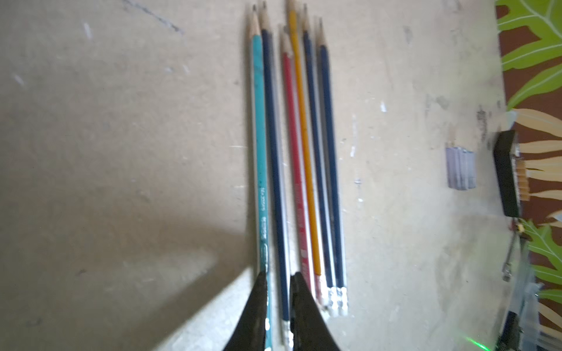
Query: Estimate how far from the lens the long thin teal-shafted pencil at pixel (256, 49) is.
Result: 10.4 centimeters
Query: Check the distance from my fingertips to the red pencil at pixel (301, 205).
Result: 4.2 centimeters
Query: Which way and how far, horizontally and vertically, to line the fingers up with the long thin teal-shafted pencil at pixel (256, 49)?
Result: 1.2 centimeters left, 9.6 centimeters up
